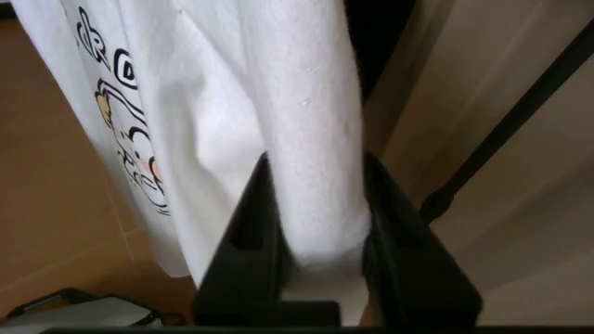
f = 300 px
[request] What distance separates pixel (122, 282) from pixel (2, 280)? Use cm.
[reply] 39.2
[request] camera to pixel (3, 78) distance pls
Use cm.
[reply] 154.2
[request] What's the depth to pixel (62, 235)? Use cm.
[reply] 111.4
[request] Pixel (489, 147) — depth? Use cm.
[reply] 34.4
[request] In this image, is pixel (460, 70) over 100 centimeters away from the camera?
[reply] No
